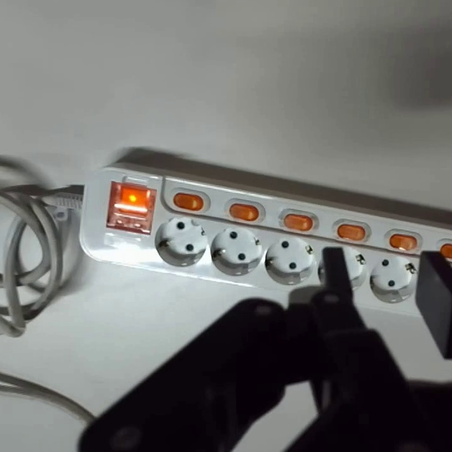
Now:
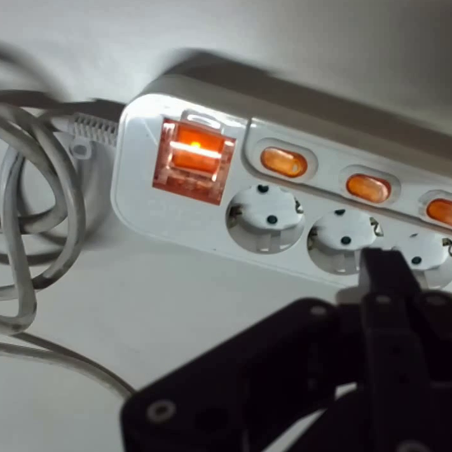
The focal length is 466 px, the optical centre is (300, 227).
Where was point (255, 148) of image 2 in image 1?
[169, 195]
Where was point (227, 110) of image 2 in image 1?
[150, 174]
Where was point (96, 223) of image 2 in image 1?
[71, 274]
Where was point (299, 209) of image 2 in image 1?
[203, 233]
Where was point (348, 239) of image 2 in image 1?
[243, 256]
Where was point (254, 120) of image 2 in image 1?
[167, 178]
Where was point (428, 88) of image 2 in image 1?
[278, 154]
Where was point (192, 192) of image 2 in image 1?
[132, 228]
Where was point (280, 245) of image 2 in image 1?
[194, 259]
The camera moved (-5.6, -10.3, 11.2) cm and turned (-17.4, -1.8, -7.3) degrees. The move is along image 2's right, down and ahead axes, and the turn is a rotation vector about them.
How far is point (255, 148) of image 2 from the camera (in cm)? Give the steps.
Match in image 1: (169, 195)
Lens distortion: small
Corrected for the turn = (169, 195) rotated by (17.4, 1.8, 7.3) degrees = (190, 29)
Parallax in y = 29 - 148 = -119 px
Pixels from centre = 29 - 227 = -198 px
Depth = (focal length * move down - pixels from centre * move ahead) / parallax = (466 * (-10.3) - (-198) * 11.2) / (-119) = (-4799.8 - (-2217.6)) / (-119) = -2582.2 / (-119) = 21.7 cm
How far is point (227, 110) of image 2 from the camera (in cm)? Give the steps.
Match in image 1: (150, 174)
Lens distortion: small
Corrected for the turn = (150, 174) rotated by (17.4, 1.8, 7.3) degrees = (171, 2)
Parallax in y = 2 - 110 = -108 px
Pixels from centre = 2 - 227 = -225 px
Depth = (focal length * move down - pixels from centre * move ahead) / parallax = (466 * (-10.3) - (-225) * 11.2) / (-108) = (-4799.8 - (-2520)) / (-108) = -2279.8 / (-108) = 21.1 cm
